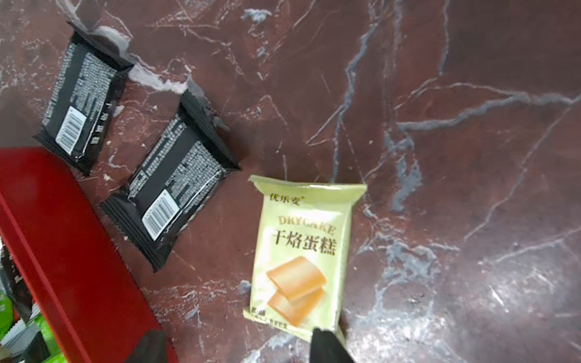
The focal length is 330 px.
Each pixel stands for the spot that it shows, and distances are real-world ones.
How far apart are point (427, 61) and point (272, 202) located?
0.305 ft

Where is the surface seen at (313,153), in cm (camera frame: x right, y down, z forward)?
(1.0, -1.4, 17.3)

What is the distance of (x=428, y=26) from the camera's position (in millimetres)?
155

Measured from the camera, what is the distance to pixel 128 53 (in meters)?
0.19

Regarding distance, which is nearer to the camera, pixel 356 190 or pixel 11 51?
pixel 356 190

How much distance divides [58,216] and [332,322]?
0.17 metres

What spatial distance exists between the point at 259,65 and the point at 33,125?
0.592 feet

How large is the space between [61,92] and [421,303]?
9.16 inches

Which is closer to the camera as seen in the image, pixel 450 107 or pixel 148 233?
pixel 450 107

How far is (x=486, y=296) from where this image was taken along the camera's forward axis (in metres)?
0.17

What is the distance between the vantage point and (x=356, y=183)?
0.17 metres

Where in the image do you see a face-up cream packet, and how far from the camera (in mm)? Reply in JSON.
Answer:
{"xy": [303, 256], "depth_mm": 166}

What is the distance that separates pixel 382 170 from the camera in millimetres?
167

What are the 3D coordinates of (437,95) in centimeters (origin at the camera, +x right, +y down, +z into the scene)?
(6.4, -3.6, 15.8)

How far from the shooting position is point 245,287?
0.628 feet

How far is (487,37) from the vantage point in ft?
0.50

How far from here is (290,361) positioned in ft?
0.62

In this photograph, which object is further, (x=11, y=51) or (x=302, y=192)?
(x=11, y=51)
